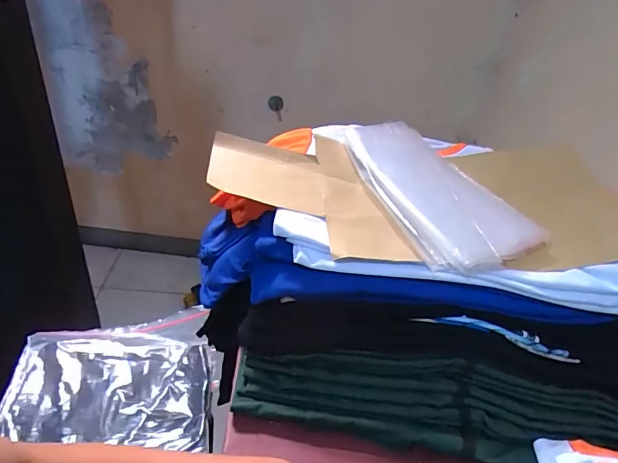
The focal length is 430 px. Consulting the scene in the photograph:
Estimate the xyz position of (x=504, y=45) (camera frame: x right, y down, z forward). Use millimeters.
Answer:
(618, -587, 1370)

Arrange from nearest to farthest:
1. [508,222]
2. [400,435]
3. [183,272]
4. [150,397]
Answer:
[400,435], [508,222], [150,397], [183,272]

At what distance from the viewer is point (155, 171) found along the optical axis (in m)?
1.619

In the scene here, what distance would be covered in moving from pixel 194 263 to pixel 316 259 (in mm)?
1372

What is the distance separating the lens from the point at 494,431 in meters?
0.527

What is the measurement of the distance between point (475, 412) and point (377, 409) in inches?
4.70

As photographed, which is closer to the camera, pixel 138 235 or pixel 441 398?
pixel 441 398

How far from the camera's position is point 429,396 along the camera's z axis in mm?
531

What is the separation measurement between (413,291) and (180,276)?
136.1 centimetres

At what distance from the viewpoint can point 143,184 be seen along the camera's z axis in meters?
1.670

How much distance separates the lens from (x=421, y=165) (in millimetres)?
662

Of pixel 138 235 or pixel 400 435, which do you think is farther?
pixel 138 235

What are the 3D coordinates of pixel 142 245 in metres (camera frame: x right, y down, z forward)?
(-0.705, 0.060, 1.839)

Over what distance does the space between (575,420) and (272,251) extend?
43.6cm

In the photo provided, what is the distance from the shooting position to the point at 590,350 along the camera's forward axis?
0.567 meters

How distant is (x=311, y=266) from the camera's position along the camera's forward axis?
510 millimetres

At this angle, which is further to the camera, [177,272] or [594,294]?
[177,272]

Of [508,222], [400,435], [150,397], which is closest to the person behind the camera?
[400,435]

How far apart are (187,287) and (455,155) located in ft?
3.992

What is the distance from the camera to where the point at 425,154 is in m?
0.684

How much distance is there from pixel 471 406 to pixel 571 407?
0.452 feet

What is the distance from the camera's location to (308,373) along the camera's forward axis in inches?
21.47

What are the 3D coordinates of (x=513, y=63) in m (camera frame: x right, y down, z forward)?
(0.673, -0.552, 1.426)
